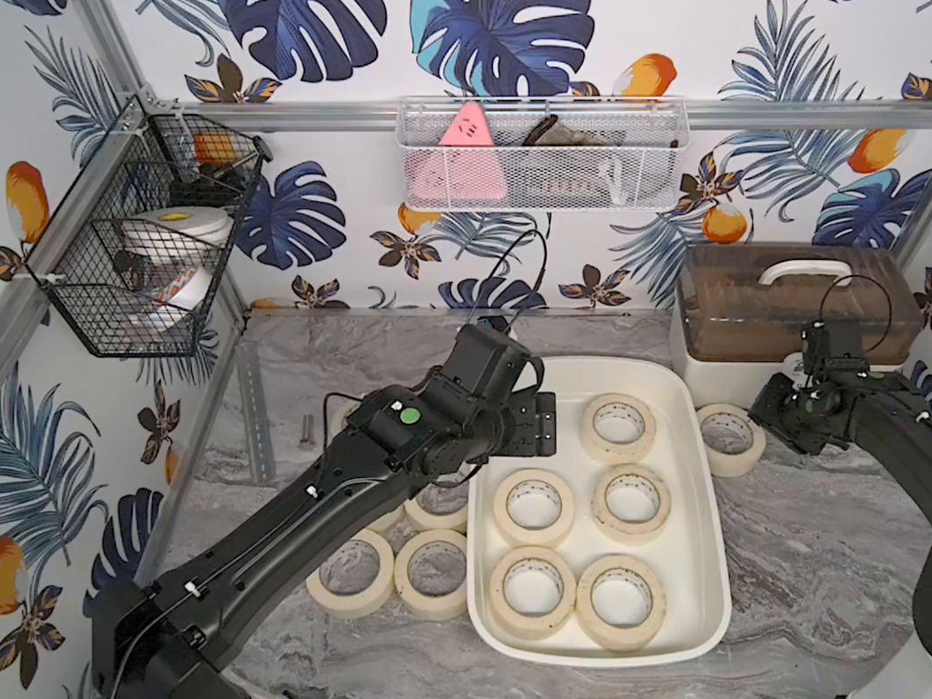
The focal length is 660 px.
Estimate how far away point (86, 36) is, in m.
0.844
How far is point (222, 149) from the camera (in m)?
0.974
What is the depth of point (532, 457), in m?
0.678
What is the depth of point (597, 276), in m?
1.203
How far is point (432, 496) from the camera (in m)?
1.000
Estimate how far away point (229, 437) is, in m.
1.068
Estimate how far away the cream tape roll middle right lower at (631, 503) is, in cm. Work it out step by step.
Real size: about 11.1 cm
Endpoints: (603, 475), (659, 531)
Size in the image = sqrt((659 - 603)^2 + (531 - 475)^2) = 79 px
Distance = focal length * real size / size in the image = 660 * 11.1 / 79 = 92.7 cm
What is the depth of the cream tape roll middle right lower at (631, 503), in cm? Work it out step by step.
Real size: about 12.0 cm
Endpoints: (603, 531), (659, 475)
Size in the image = sqrt((659 - 603)^2 + (531 - 475)^2) = 79 px
Distance = focal length * real size / size in the image = 660 * 12.0 / 79 = 100.3 cm
